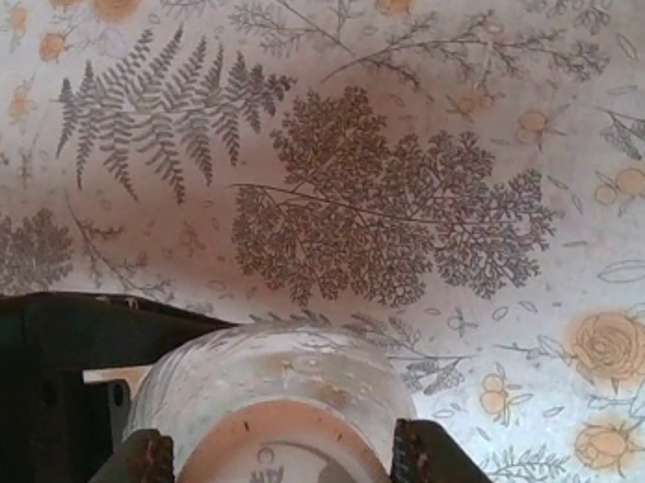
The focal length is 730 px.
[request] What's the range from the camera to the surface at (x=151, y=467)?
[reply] 7.9 centimetres
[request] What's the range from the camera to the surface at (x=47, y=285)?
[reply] 41.6 centimetres
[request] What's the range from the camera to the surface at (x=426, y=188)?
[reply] 33.6 centimetres
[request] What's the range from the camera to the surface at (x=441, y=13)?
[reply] 34.1 centimetres
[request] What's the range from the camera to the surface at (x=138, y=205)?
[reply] 39.7 centimetres
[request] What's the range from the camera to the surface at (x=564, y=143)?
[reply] 31.5 centimetres
